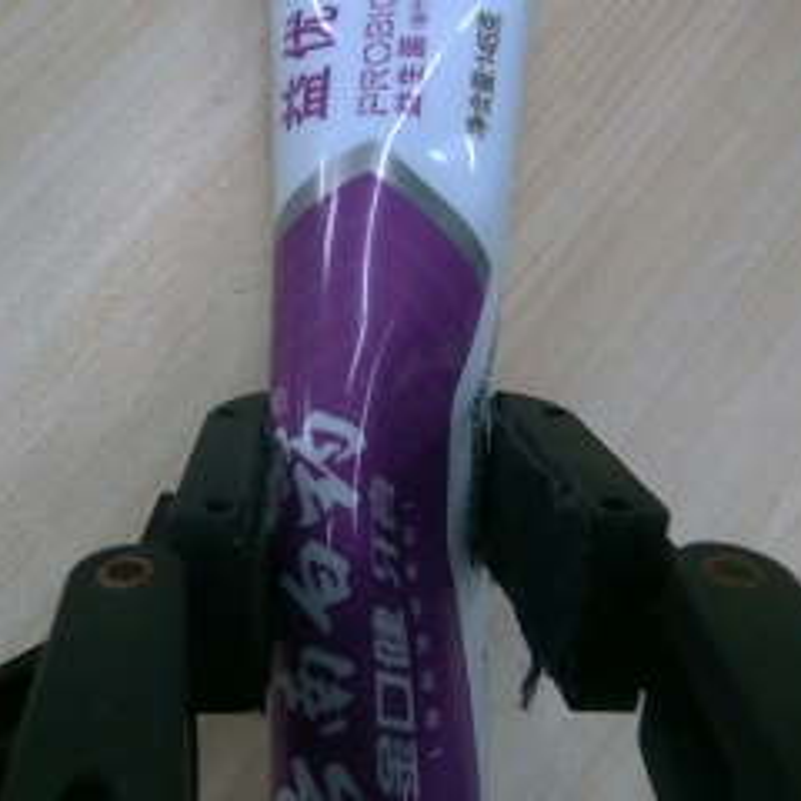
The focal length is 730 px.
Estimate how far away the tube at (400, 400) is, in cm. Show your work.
Physical span ≈ 2.6 cm
Edges: (272, 400), (485, 400)
Span in the image = 485 − 272 = 213 px
Depth = focal length × physical span ÷ span in the image = 730 × 2.6 ÷ 213 = 8.9 cm
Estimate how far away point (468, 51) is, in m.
0.084
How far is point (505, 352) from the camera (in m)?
0.119
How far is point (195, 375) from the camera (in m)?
0.112
